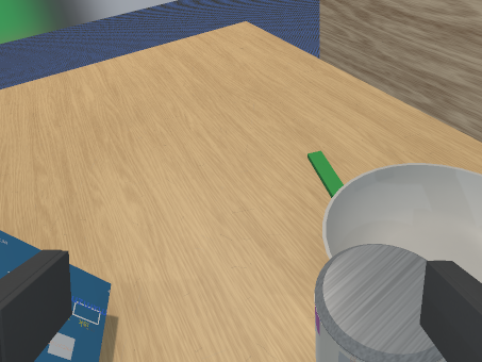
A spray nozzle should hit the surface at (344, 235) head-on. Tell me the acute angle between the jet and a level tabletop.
about 48 deg
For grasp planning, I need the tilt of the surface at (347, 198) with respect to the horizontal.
about 54 deg
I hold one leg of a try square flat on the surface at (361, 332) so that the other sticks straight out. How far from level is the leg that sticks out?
about 90 deg
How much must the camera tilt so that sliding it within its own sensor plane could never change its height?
about 51 deg
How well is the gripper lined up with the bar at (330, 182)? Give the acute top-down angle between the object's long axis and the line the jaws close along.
about 76 deg
